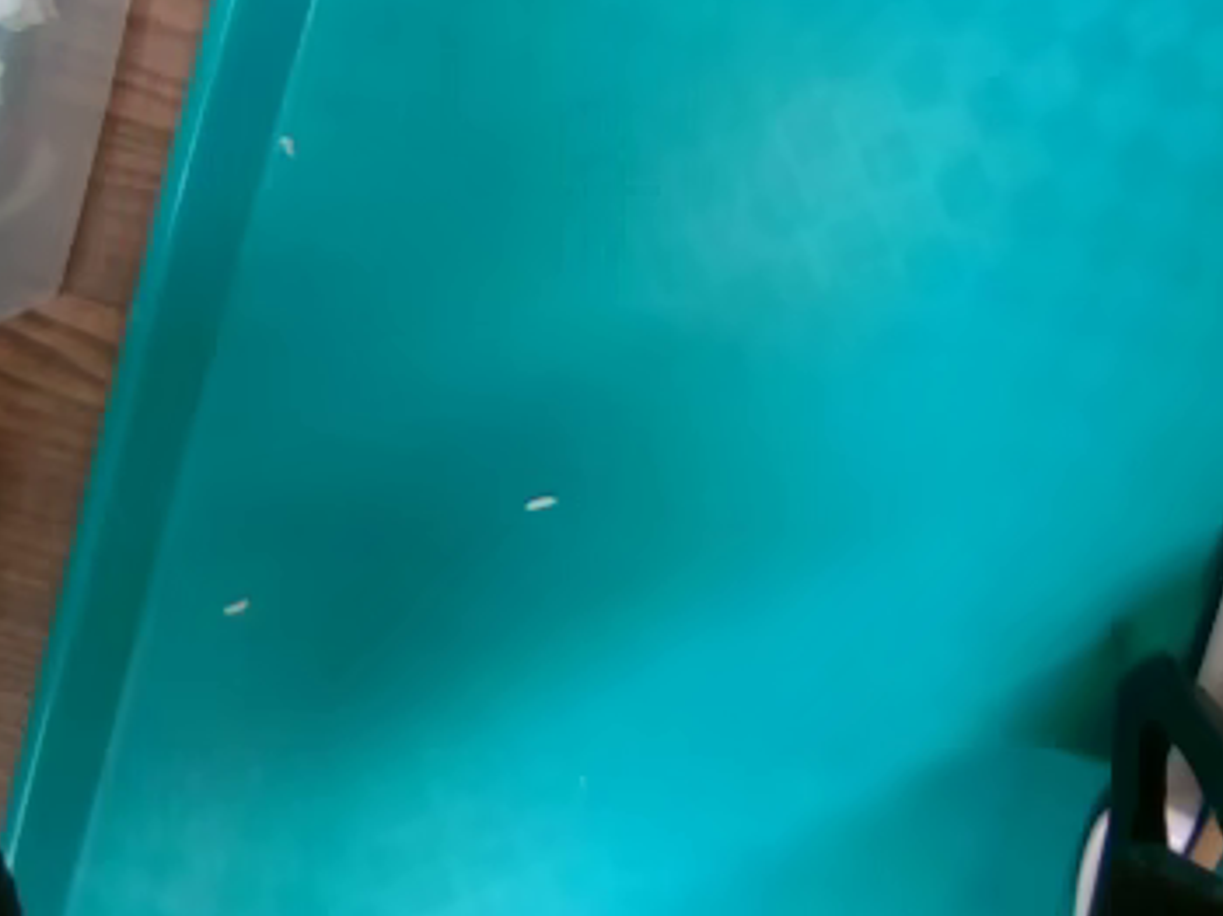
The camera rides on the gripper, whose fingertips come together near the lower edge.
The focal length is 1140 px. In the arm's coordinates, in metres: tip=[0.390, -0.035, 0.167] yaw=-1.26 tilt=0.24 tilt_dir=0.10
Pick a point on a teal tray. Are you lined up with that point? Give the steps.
Teal tray: at (787, 222)
Where the gripper would land: (512, 471)
Gap right in the image ~ 0.061 m
Gap up in the image ~ 0.056 m
Image right, in the arm's axes = (cos(yaw), sin(yaw)) = (cos(-1.26), sin(-1.26)) = (0.306, -0.952)
Image up, in the arm's axes = (-sin(yaw), cos(yaw)) = (0.952, 0.306)
Move = gap right * image right + gap up * image up = 0.061 * (0.306, -0.952) + 0.056 * (0.952, 0.306) = (0.072, -0.041) m
New position = tip + move = (0.390, -0.035) + (0.072, -0.041) = (0.462, -0.076) m
Distance to move = sqrt(0.072**2 + (-0.041)**2) = 0.083 m
Lined up (within 0.02 m)? 0.083 >= 0.02, so no
